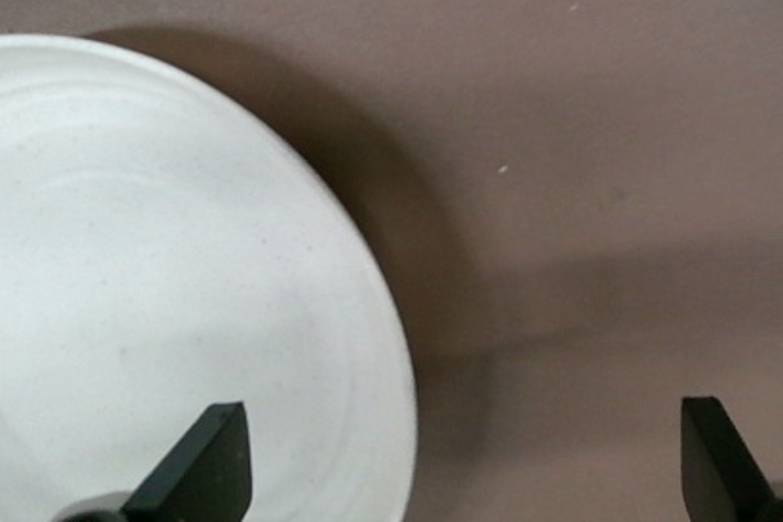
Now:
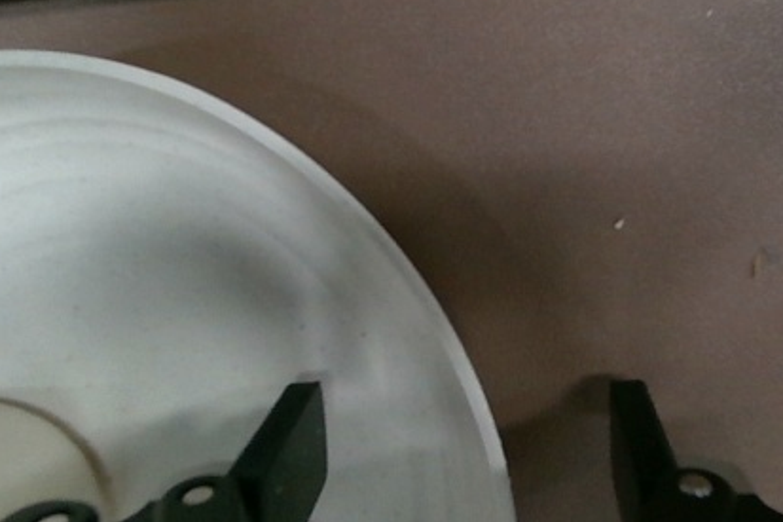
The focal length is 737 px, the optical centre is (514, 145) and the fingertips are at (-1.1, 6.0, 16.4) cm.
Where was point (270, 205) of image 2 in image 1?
[235, 152]
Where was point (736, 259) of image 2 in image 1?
[595, 195]
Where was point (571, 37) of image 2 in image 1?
[467, 23]
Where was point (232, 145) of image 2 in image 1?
[203, 106]
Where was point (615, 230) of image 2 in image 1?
[500, 173]
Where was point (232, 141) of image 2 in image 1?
[203, 104]
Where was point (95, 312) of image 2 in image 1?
[105, 228]
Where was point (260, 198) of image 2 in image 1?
[228, 146]
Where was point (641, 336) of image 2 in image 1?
[525, 259]
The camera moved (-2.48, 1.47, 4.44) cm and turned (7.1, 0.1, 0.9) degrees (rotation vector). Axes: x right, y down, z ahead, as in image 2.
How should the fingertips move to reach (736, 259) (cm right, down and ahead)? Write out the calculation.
In image 1: (595, 195)
Lens distortion: small
Corrected for the turn = (595, 195) rotated by (-7.1, -0.1, -0.9) degrees = (597, 287)
Disparity in x = 597 - 736 = -139 px
Pixels from centre = 597 - 514 = 83 px
Depth = (focal length · move right - pixels from centre · move ahead) / disparity = (737 · (-2.48) - 83 · 4.44) / (-139) = (-1827.76 - 368.52) / (-139) = -2196.28 / (-139) = 15.8 cm
Right of the camera = (x - centre x) · depth / focal length = (736 - 514) · 15.8 / 737 = 4.8 cm
Down from the camera = (y - centre y) · depth / focal length = (259 - 145) · 15.8 / 737 = 2.4 cm
Offset = (right, down, depth) - fingertips = (4.8, 2.4, 15.8) - (-1.1, 6.0, 16.4) = (5.9, -3.6, -0.6) cm
If I closed now, would that point be between the fingertips? no
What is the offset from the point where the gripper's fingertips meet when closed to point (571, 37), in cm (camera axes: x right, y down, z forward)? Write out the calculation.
In image 1: (467, 23)
Lens distortion: small
Corrected for the turn = (467, 23) rotated by (-7.1, -0.1, -0.9) degrees = (465, 116)
Disparity in x = 465 - 571 = -106 px
Pixels from centre = 465 - 514 = -49 px
Depth = (focal length · move right - pixels from centre · move ahead) / disparity = (737 · (-2.48) - (-49) · 4.44) / (-106) = (-1827.76 - (-217.56)) / (-106) = -1610.2 / (-106) = 15.2 cm
Right of the camera = (x - centre x) · depth / focal length = (571 - 514) · 15.2 / 737 = 1.2 cm
Down from the camera = (y - centre y) · depth / focal length = (37 - 145) · 15.2 / 737 = -2.2 cm
Offset = (right, down, depth) - fingertips = (1.2, -2.2, 15.2) - (-1.1, 6.0, 16.4) = (2.3, -8.2, -1.2) cm
If I closed now, would that point be between the fingertips? no
